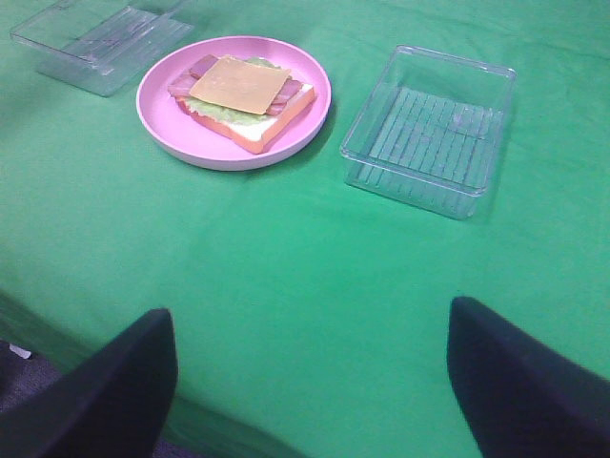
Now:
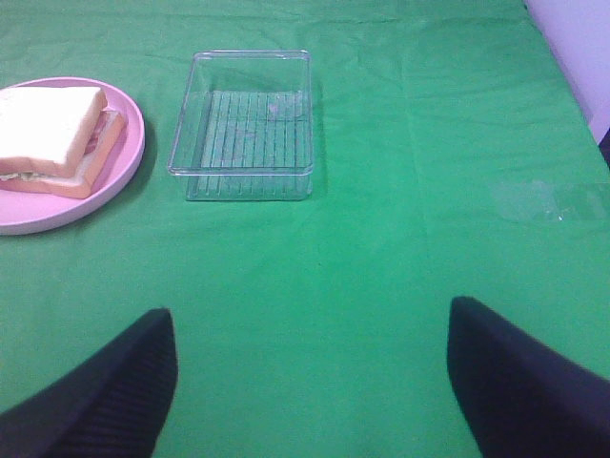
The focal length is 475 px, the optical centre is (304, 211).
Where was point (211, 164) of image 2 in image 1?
[378, 156]
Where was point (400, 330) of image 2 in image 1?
hidden
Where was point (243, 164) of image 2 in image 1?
[410, 165]
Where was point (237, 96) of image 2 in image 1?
[424, 98]
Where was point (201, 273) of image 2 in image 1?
[339, 256]
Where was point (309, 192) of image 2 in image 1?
[469, 214]
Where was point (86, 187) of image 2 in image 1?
[260, 145]
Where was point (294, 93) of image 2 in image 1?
[485, 109]
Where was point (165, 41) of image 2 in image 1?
[371, 27]
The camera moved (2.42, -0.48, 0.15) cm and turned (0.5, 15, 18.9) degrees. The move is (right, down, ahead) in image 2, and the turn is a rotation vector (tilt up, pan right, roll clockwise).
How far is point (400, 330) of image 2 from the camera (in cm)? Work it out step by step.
Match in image 1: hidden, so can't triangulate
Depth ≈ 37.6 cm
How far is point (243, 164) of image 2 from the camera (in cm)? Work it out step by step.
Match in image 1: (410, 165)
Lens distortion: small
With the camera's turn undone = (410, 165) rotated by (-0.5, -15, -18.9) degrees = (267, 159)
Disparity in x = 267 − 243 = 24 px
Pixels from centre = 267 − 304 = -37 px
Depth = (focal length × move right − pixels from centre × move ahead) / disparity = (475 × 2.42 − (-37) × 0.15) / 24 = (1149.5 − (-5.55)) / 24 = 1155.05 / 24 = 48.1 cm
